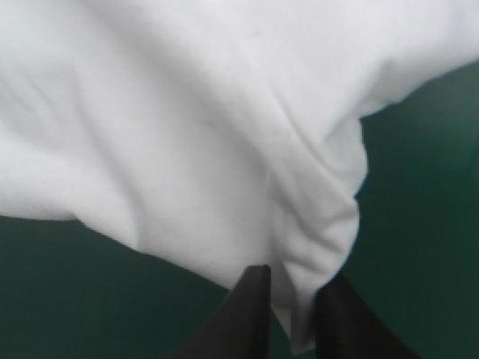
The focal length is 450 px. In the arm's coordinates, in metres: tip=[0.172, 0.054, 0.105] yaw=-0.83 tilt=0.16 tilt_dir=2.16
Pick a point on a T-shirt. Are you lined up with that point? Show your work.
T-shirt: at (180, 121)
Spot straight below the gripper: (305, 248)
Gap right in the image ~ -0.038 m
Gap up in the image ~ 0.043 m
Image right, in the arm's axes = (cos(yaw), sin(yaw)) = (cos(-0.83), sin(-0.83)) = (0.675, -0.738)
Image up, in the arm's axes = (-sin(yaw), cos(yaw)) = (0.738, 0.675)
Move = gap right * image right + gap up * image up = -0.038 * (0.675, -0.738) + 0.043 * (0.738, 0.675) = (0.006, 0.057) m
New position = tip + move = (0.172, 0.054) + (0.006, 0.057) = (0.178, 0.111) m
Length of the move = sqrt(0.006**2 + 0.057**2) = 0.057 m
Lined up (within 0.02 m)? 0.057 >= 0.02, so no
